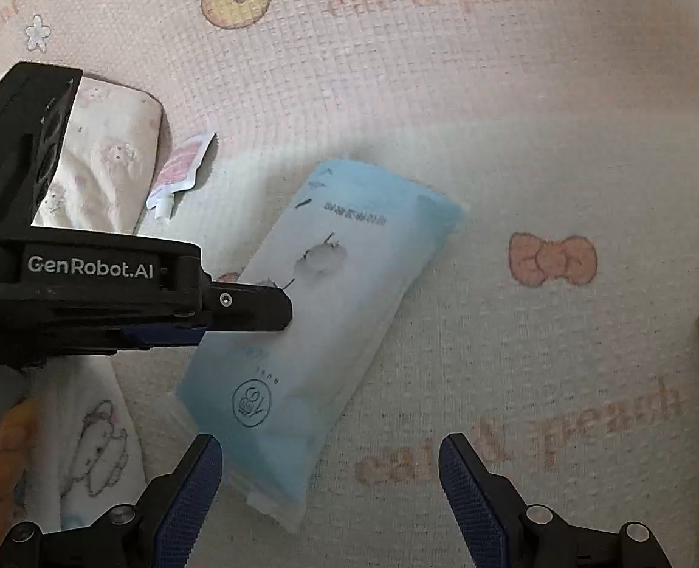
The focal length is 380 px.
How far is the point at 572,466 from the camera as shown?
125mm

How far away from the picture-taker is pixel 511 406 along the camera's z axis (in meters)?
0.148

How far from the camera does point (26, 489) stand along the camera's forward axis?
10.1 cm

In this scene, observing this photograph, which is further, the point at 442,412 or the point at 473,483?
the point at 442,412

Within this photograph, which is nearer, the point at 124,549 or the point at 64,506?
the point at 124,549

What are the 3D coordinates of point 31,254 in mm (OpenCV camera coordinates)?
(-85, -12, 75)

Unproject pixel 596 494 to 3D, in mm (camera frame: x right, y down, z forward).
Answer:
(109, 84, 115)

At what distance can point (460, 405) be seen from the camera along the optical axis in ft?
0.507

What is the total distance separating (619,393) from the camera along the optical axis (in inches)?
5.31

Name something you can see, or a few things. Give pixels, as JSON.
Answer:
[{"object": "folded pale cloth", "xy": [101, 154]}, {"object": "pack", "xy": [326, 306]}]

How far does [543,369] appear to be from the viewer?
15.2 centimetres

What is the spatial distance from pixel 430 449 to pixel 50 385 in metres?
0.186

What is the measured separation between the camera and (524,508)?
0.070 metres

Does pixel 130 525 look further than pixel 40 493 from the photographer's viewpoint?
No

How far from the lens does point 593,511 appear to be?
0.112m

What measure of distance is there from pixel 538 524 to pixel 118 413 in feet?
0.703

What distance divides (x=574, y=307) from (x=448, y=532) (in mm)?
121

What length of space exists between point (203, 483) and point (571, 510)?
14.3 centimetres
